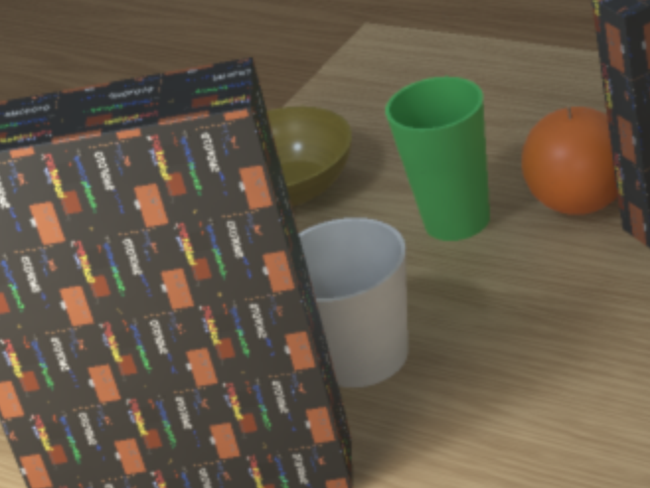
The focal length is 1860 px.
[INFO] the cup at (364, 317) camera range (cm): 122.6
[INFO] the spot at (569, 431) camera range (cm): 119.3
[INFO] the spot at (196, 459) camera range (cm): 116.7
[INFO] the spot at (328, 275) camera range (cm): 129.8
[INFO] the box at (135, 299) camera range (cm): 109.4
[INFO] the spot at (585, 72) camera range (cm): 154.0
[INFO] the spot at (135, 311) camera distance (cm): 109.9
[INFO] camera-to-spot at (376, 382) distance (cm): 127.1
